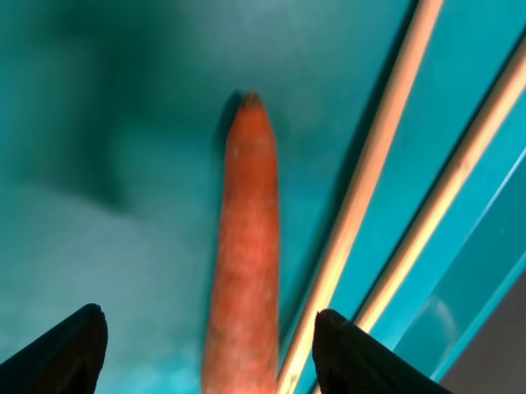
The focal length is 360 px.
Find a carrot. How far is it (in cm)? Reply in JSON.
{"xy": [240, 355], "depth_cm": 12.1}
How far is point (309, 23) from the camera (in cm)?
10.4
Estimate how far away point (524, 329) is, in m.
0.148
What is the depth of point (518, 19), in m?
0.111
